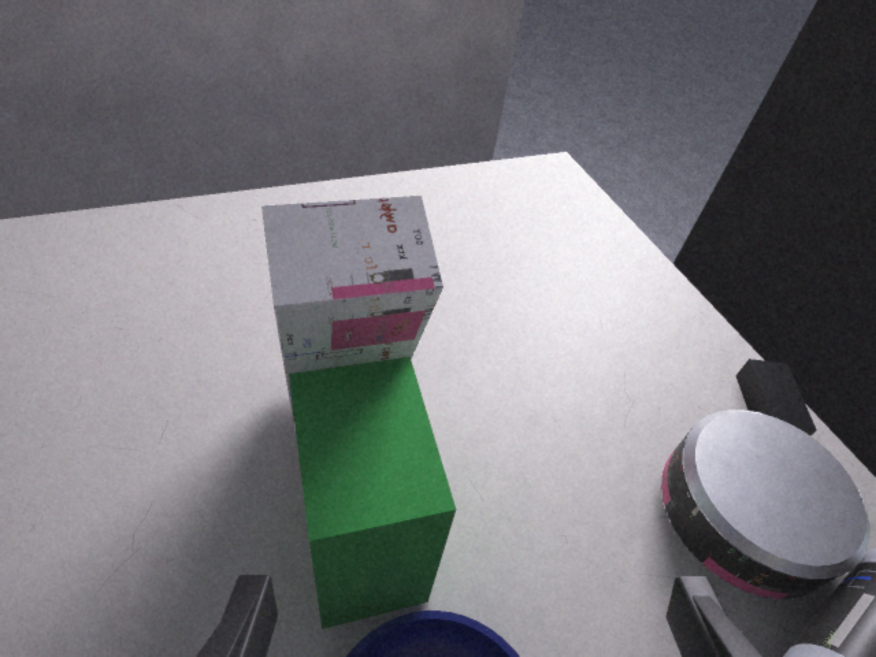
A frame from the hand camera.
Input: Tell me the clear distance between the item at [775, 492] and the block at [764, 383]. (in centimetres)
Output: 1.0 cm
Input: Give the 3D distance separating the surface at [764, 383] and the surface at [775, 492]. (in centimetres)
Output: 8.8 cm
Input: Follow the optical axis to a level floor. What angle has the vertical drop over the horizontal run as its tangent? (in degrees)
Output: 47 degrees
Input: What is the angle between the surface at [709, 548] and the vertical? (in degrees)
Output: 0 degrees
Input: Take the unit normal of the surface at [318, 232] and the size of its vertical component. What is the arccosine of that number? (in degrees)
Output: 20 degrees
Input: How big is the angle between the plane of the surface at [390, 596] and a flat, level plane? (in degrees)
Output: 90 degrees
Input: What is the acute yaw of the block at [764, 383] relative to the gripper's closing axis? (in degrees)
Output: 86 degrees
